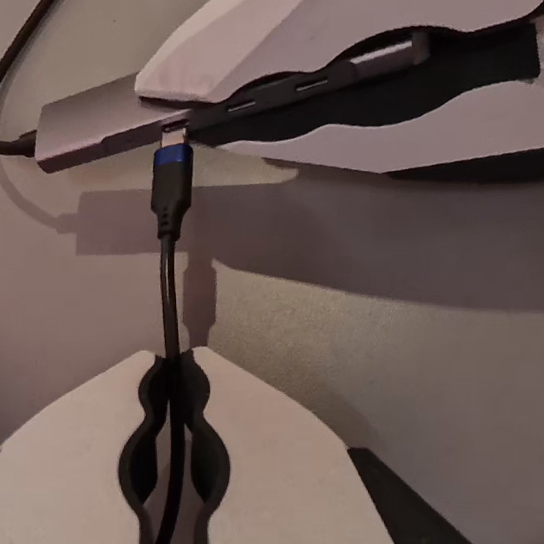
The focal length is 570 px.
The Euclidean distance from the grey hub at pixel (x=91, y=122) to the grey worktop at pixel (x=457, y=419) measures 13 cm.
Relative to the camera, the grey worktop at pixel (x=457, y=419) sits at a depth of 17 cm.
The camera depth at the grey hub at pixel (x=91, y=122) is 17 cm.
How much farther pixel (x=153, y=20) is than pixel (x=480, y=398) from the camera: 6 cm.
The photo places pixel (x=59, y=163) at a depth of 17 cm.
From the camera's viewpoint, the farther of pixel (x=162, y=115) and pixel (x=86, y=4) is pixel (x=86, y=4).
